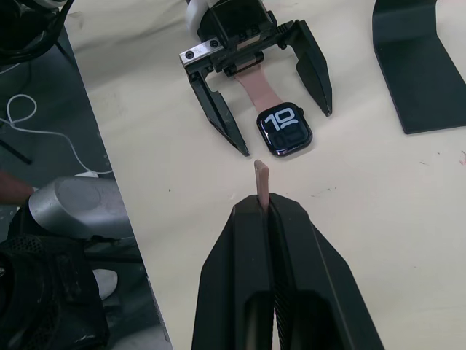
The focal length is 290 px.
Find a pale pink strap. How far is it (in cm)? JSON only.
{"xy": [253, 79], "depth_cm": 25.0}
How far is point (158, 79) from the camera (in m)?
0.273
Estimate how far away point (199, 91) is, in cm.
21.2
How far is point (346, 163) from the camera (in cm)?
20.2
